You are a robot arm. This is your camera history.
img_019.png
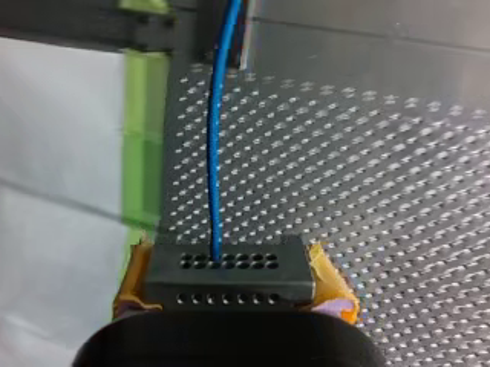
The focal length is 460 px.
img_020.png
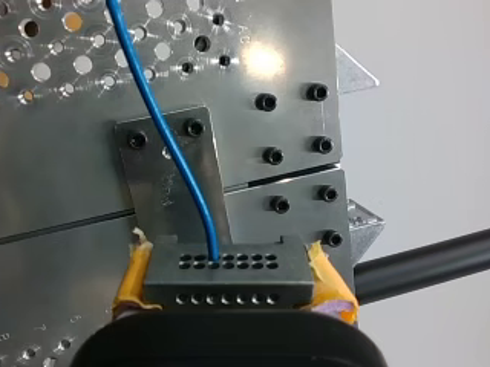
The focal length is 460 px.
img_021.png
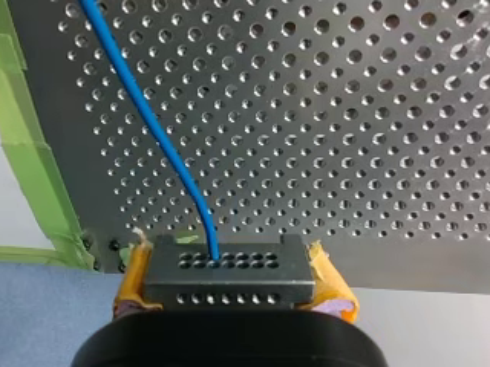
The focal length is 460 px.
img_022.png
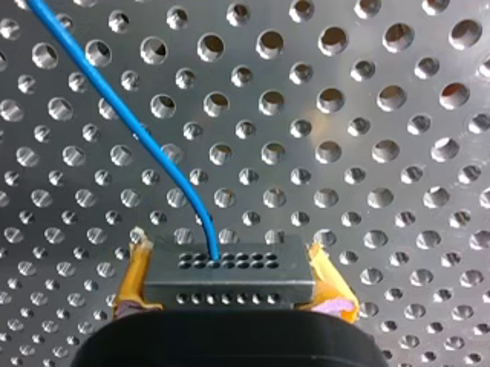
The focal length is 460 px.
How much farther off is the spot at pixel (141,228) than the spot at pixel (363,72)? 1.5 inches.
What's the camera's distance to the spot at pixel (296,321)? 3.2 inches.
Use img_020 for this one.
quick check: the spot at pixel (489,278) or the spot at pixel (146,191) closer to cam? The spot at pixel (146,191).
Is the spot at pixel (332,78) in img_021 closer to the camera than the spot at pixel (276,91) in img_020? No.
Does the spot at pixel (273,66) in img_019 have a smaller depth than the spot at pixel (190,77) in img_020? No.
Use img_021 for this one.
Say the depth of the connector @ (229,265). 4.6 inches.
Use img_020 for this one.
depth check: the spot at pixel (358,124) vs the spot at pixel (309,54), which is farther The spot at pixel (358,124).
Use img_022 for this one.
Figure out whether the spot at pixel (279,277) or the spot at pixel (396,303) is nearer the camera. The spot at pixel (279,277).
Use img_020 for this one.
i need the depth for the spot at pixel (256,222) 10.6 inches.
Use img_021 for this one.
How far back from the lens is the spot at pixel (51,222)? 16.9 inches.
